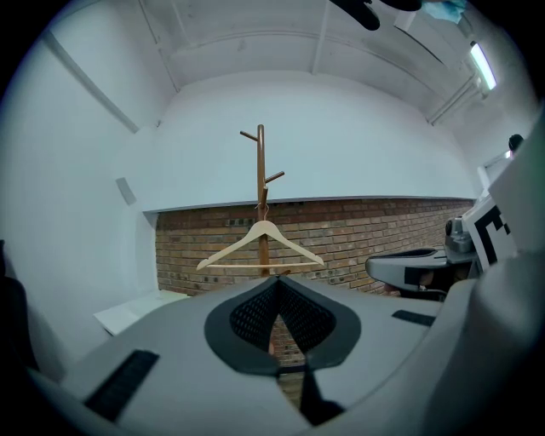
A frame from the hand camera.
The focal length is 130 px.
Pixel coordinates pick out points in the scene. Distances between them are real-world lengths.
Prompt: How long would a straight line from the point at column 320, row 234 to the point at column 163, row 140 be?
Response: Around 155.5 centimeters.

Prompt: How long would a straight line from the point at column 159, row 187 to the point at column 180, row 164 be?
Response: Around 24.0 centimeters.

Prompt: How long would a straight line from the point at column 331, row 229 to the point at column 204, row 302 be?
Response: Around 92.6 centimeters.

